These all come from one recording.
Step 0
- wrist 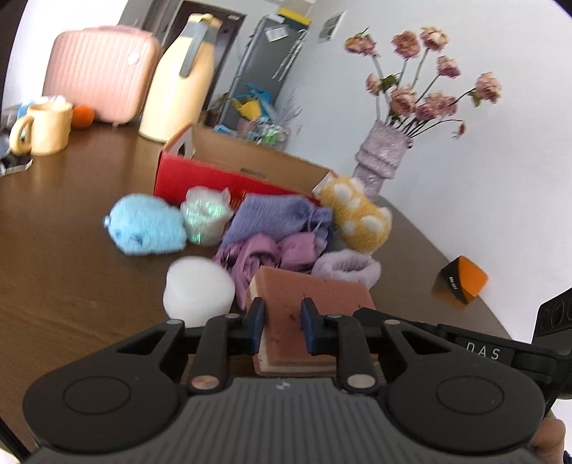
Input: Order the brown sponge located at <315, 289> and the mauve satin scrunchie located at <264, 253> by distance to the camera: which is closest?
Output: brown sponge
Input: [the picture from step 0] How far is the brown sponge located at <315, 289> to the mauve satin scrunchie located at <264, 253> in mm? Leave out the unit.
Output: 106
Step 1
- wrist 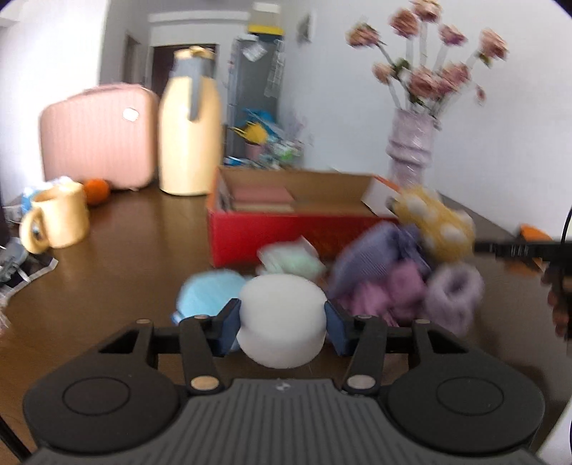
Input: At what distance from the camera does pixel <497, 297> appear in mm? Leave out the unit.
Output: 291
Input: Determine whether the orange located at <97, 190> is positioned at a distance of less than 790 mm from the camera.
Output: yes
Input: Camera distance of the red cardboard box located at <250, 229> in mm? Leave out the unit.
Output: 298
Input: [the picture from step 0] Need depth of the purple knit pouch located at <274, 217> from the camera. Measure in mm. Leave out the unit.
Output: 266
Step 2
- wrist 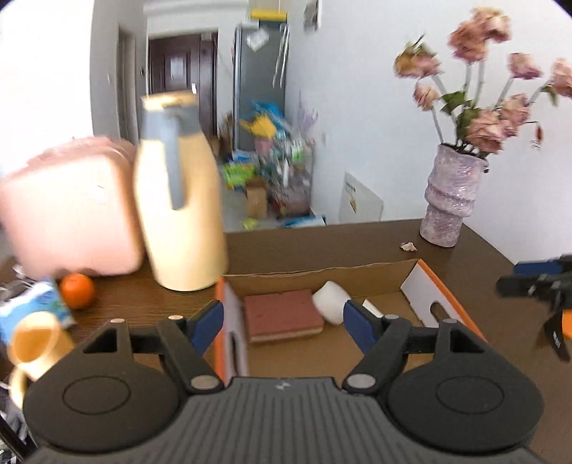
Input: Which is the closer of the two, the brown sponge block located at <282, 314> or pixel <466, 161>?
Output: brown sponge block located at <282, 314>
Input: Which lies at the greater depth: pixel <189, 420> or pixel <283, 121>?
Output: pixel <283, 121>
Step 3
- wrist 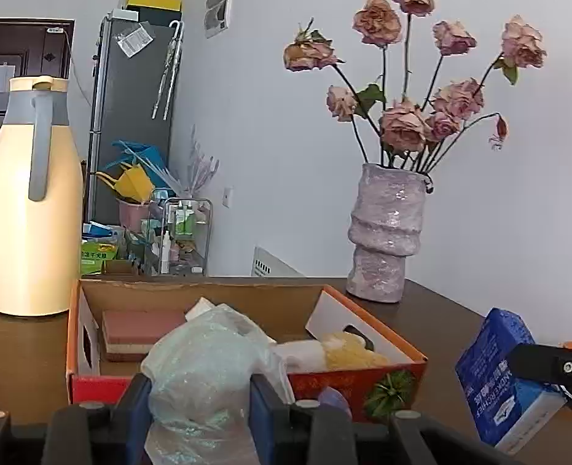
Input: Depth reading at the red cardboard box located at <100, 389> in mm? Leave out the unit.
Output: 301
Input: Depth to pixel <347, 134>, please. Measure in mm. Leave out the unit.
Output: 1333
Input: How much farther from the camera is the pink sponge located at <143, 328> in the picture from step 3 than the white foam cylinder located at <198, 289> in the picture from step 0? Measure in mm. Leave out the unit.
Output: 282
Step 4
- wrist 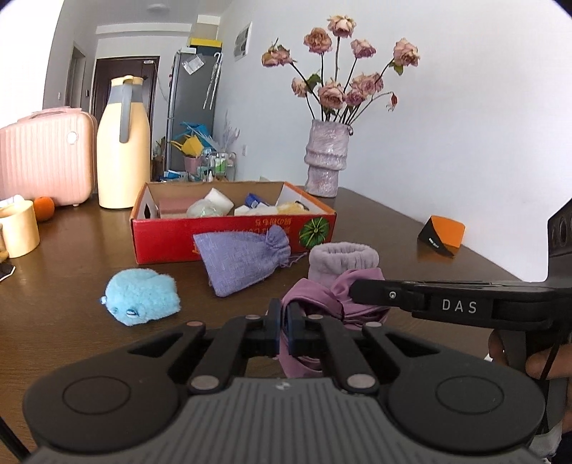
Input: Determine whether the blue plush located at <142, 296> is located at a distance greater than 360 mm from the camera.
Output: no
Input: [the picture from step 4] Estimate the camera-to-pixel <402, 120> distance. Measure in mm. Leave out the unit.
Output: 757
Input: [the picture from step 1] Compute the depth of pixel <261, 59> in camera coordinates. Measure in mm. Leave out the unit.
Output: 2585
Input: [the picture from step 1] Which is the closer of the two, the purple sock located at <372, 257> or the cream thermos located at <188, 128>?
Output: purple sock
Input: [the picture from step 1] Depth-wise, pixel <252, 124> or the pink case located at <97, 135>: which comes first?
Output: pink case located at <97, 135>
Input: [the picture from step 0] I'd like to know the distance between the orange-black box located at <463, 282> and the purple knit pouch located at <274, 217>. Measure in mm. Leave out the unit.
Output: 520
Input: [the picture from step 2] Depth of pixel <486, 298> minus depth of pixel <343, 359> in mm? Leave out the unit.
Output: 96
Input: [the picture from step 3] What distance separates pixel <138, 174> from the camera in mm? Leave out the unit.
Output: 2729
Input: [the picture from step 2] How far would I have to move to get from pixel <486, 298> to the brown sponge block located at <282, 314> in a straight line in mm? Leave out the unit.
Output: 427
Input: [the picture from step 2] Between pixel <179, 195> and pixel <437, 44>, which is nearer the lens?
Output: pixel <179, 195>
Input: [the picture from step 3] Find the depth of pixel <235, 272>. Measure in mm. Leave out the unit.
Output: 2017
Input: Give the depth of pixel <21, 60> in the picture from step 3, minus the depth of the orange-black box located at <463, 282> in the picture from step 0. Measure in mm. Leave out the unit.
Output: 3438
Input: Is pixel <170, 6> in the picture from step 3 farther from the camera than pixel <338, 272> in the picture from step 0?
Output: yes
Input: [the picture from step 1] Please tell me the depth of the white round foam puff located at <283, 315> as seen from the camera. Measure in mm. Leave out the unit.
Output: 124
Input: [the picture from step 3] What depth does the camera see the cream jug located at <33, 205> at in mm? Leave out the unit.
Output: 492
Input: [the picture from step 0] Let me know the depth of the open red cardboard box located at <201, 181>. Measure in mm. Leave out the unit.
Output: 336
